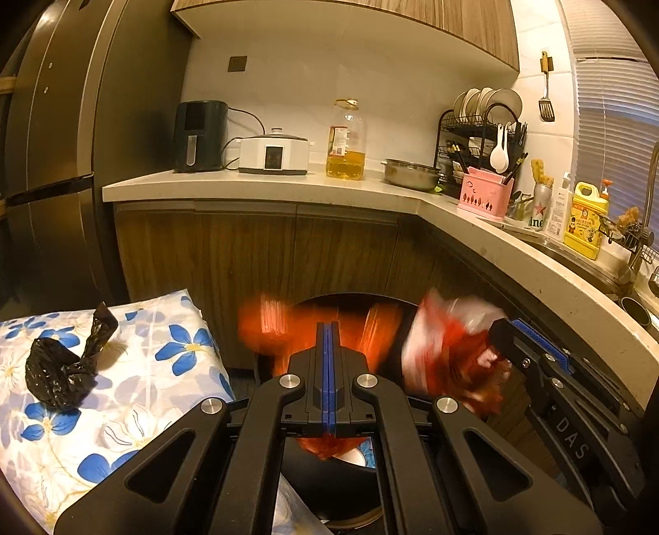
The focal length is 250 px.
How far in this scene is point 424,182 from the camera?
97.2 centimetres

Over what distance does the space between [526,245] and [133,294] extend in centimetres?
113.1

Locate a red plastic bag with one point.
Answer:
[272,321]

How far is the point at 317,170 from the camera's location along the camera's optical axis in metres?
1.071

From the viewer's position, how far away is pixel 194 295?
741 millimetres

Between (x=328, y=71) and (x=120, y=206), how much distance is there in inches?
41.34

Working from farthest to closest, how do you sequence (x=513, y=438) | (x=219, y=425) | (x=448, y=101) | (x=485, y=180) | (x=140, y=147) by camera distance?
(x=448, y=101) → (x=140, y=147) → (x=485, y=180) → (x=513, y=438) → (x=219, y=425)

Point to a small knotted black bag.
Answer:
(62, 370)

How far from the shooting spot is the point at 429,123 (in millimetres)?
1085

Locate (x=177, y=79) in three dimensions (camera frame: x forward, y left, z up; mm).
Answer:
(780, 703, 891)

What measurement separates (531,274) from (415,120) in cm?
111.3

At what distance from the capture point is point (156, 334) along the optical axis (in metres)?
0.299

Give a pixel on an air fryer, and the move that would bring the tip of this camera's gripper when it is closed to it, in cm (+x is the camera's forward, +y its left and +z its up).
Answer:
(200, 136), offset (66.3, 49.0, 54.8)

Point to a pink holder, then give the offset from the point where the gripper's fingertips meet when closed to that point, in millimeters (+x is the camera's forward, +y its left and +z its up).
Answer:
(485, 195), offset (471, -449, 244)

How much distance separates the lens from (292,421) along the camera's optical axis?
6.7cm

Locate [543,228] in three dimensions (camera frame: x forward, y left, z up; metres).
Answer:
(0.673, -0.786, 0.149)

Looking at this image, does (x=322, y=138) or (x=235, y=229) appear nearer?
(x=235, y=229)

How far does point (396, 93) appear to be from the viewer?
101.2 centimetres

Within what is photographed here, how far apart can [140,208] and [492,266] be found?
0.914m

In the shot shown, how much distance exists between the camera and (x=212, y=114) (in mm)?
803

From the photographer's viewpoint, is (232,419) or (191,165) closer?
(232,419)

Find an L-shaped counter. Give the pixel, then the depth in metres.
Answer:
(288,187), 0.623 metres

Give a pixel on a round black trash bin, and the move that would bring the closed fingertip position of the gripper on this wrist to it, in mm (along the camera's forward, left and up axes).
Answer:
(350,301), offset (179, -28, -4)
